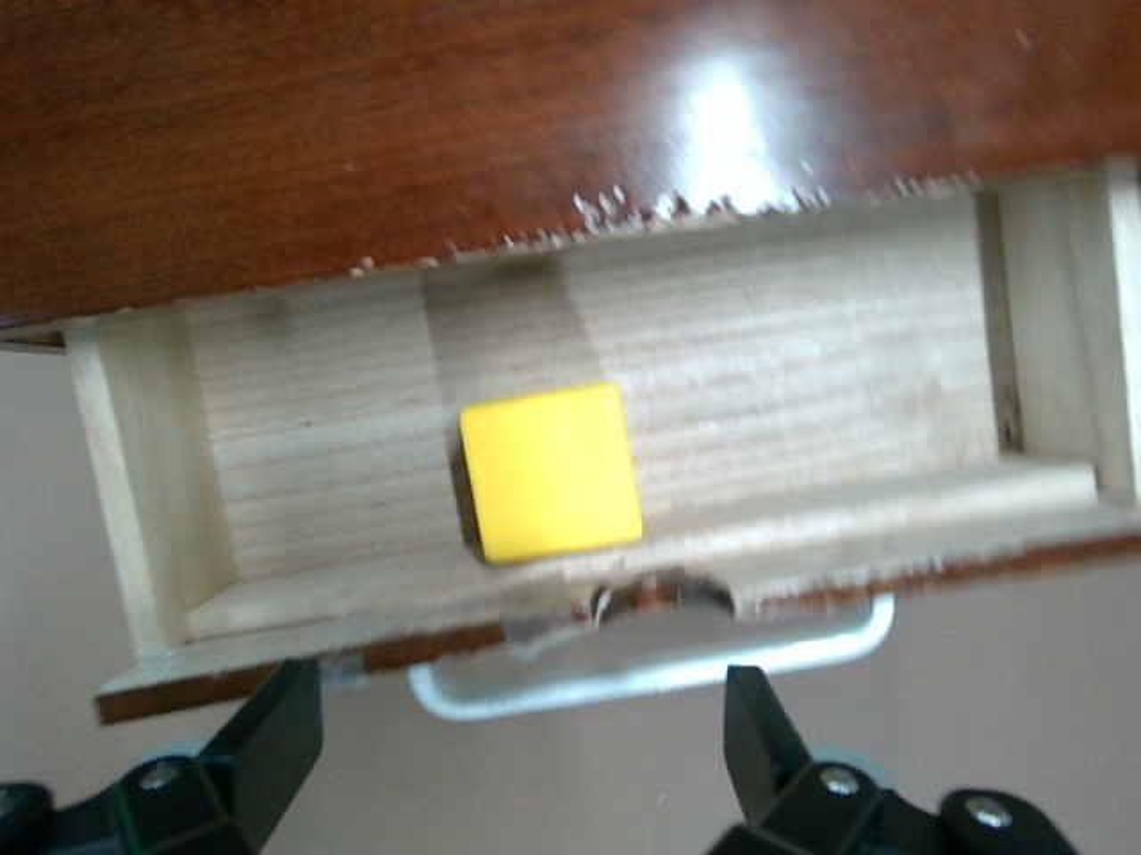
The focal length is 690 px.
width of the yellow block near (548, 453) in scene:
0.049 m
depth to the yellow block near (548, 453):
0.210 m
